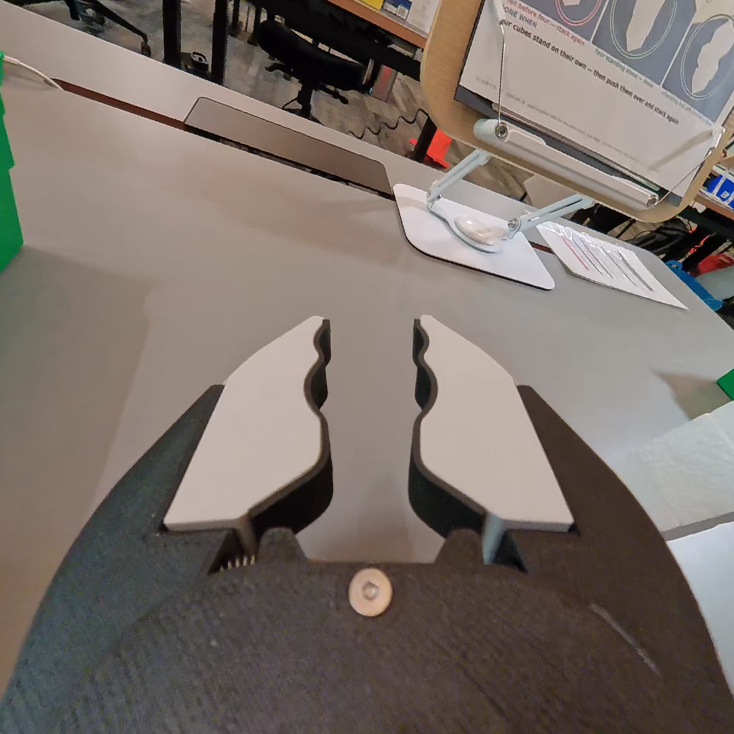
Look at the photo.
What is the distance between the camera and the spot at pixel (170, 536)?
6.4 centimeters
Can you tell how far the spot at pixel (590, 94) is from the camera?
29.9 centimeters
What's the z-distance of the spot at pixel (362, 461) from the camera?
21.9 centimeters
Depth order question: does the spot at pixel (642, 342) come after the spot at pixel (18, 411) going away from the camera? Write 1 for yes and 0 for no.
1
